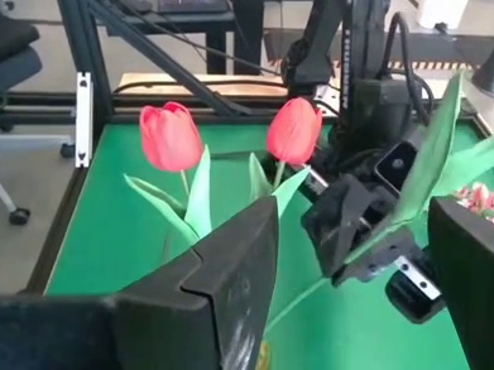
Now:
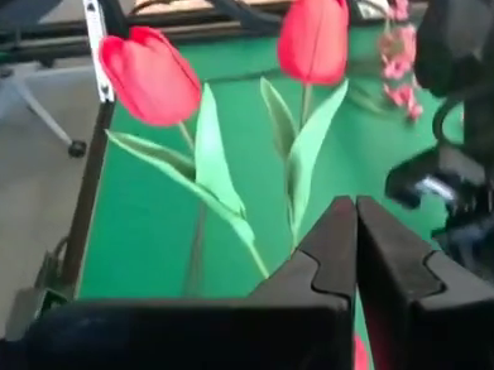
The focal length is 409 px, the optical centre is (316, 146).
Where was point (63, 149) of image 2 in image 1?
[4, 216]
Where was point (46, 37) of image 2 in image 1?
[28, 104]
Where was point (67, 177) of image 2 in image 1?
[4, 245]
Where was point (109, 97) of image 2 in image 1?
[84, 163]
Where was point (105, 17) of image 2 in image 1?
[94, 93]
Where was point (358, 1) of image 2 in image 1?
[317, 102]
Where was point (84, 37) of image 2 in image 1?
[65, 107]
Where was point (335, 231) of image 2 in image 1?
on the gripper
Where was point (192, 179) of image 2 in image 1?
[182, 218]
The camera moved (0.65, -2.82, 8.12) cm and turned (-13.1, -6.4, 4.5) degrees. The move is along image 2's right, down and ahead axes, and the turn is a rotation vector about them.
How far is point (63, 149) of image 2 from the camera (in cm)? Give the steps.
In image 1: (4, 216)
Lens distortion: too large to triangulate
Estimated depth ≈ 161.8 cm
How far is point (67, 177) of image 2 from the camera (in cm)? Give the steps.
In image 1: (4, 245)
Lens distortion: too large to triangulate
Estimated depth ≈ 153.9 cm
